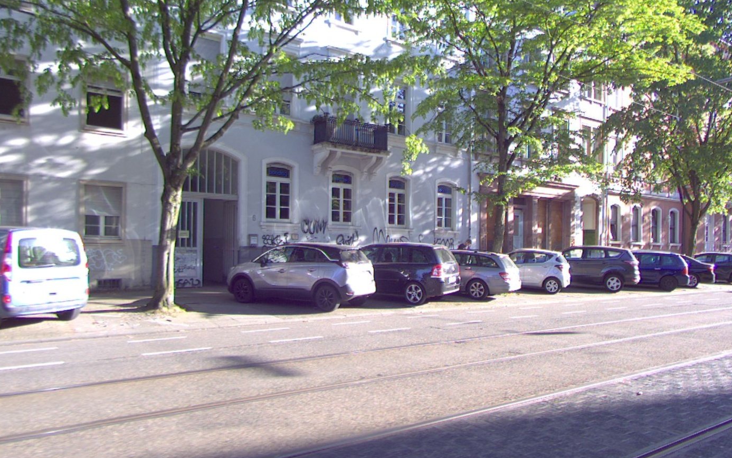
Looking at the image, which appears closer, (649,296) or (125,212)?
(125,212)

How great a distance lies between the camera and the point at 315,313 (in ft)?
39.4

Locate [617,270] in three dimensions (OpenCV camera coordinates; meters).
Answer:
(9.83, 1.55, 20.12)

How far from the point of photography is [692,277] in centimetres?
2331

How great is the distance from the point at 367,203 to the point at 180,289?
7.90 metres

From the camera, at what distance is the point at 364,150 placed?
1947 cm

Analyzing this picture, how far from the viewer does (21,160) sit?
1424cm

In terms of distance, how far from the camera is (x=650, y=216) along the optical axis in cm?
3346

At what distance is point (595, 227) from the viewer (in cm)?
2951

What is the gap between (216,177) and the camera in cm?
1965

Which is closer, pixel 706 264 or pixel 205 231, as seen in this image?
pixel 205 231

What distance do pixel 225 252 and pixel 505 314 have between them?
34.6 feet

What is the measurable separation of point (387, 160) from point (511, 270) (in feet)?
24.4

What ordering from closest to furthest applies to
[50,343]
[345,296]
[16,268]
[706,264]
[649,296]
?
[50,343], [16,268], [345,296], [649,296], [706,264]

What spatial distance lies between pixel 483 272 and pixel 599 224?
1713cm

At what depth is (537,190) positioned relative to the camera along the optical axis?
2651cm

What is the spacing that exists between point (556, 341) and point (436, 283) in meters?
5.71

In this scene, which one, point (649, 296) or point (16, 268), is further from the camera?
point (649, 296)

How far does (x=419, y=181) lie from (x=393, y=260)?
8.31 m

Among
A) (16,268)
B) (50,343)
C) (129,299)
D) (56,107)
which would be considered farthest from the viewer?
(56,107)

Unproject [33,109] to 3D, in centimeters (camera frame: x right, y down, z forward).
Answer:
(-909, -313, 1441)

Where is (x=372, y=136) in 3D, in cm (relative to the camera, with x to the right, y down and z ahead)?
(25, -345, 2041)

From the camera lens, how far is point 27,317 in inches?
408
